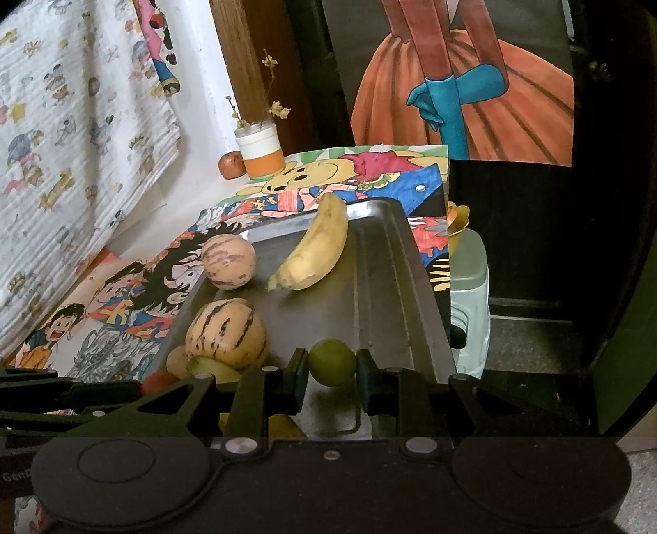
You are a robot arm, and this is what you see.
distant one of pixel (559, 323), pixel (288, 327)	Pixel (559, 323)
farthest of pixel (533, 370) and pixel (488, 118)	Pixel (533, 370)
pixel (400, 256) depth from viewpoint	237 millimetres
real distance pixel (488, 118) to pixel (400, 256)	623 millimetres
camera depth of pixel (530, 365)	774 millimetres
